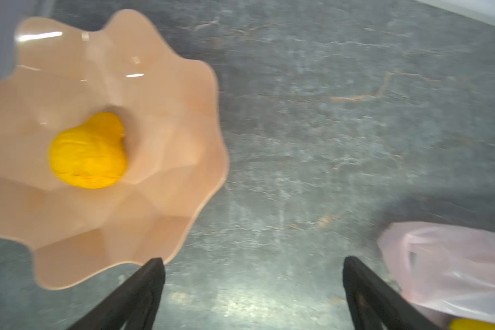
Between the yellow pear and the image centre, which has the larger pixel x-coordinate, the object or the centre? the centre
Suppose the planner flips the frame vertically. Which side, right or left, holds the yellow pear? left
